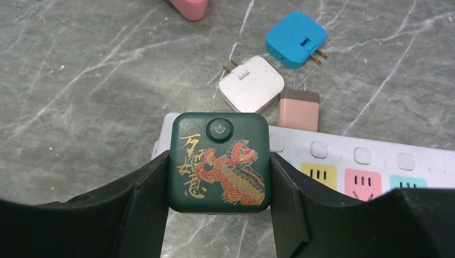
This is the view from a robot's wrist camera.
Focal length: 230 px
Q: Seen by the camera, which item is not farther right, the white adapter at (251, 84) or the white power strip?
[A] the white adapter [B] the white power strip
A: [A] the white adapter
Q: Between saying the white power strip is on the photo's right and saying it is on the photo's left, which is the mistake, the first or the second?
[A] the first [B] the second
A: [B] the second
